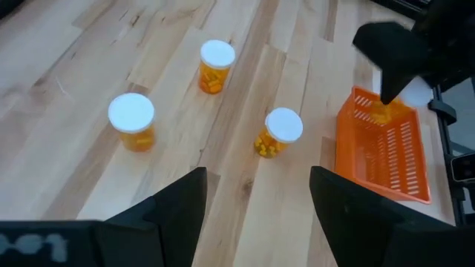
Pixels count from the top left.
(1) If a text caption were centered exactly between the pill bottle at x=280, y=133 and the white cap at x=130, y=107, on which side of the caption would the pill bottle at x=280, y=133 be: right or left?
[A] left
[B] right
Solution: [B]
(2) If the camera image were accidentally flipped horizontally twice, which side of the gripper would the white cap at x=130, y=107 be on, left or right?
[A] left
[B] right
Solution: [A]
